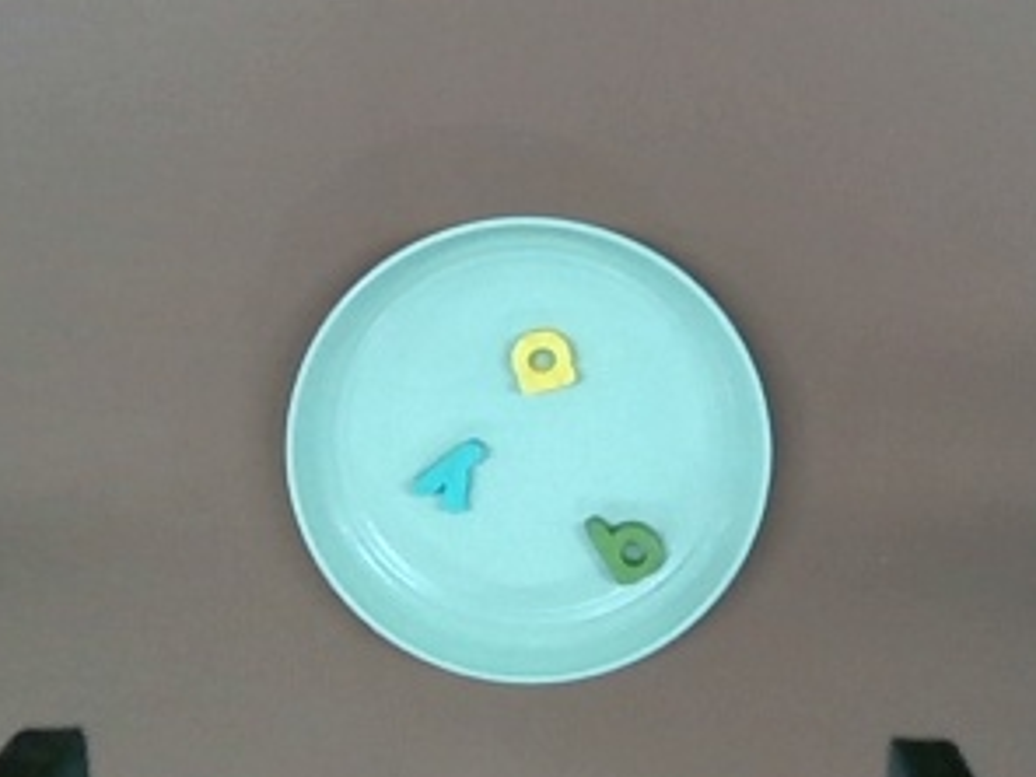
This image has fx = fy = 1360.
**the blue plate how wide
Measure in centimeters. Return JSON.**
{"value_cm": 19.9}

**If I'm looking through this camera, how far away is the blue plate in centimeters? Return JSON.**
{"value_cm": 57.4}

